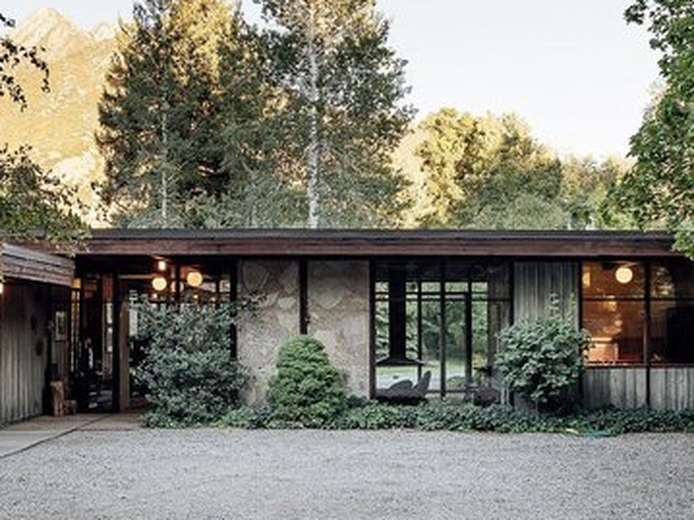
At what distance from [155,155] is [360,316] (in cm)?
1469

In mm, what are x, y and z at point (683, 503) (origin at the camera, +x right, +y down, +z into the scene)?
(2798, 2028, 7331)

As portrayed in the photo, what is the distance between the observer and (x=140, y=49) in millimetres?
28036

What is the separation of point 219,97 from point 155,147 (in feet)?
8.27

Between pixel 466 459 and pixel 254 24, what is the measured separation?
57.9 ft

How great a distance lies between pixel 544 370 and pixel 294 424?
12.0 ft

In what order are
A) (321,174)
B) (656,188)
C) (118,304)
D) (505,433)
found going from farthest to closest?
(321,174) > (118,304) > (505,433) > (656,188)

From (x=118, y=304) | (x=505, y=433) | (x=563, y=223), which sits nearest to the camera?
(x=505, y=433)

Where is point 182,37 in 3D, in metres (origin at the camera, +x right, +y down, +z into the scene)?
(-5.19, -7.01, 27.78)

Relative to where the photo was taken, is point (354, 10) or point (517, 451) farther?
point (354, 10)

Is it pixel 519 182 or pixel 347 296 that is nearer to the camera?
pixel 347 296

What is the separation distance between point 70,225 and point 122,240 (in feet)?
19.3

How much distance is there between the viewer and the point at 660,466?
367 inches

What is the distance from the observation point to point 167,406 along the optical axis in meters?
13.2

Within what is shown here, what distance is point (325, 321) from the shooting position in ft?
45.6

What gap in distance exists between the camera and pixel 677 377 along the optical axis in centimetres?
1364

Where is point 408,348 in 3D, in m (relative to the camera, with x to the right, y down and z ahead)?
(0.97, 1.40, 13.82)

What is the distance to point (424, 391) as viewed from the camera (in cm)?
1384

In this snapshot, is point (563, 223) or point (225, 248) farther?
point (563, 223)

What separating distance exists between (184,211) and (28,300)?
12475 millimetres

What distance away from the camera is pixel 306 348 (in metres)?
13.1

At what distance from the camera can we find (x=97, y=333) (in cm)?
1586

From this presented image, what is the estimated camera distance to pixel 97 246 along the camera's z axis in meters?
12.9
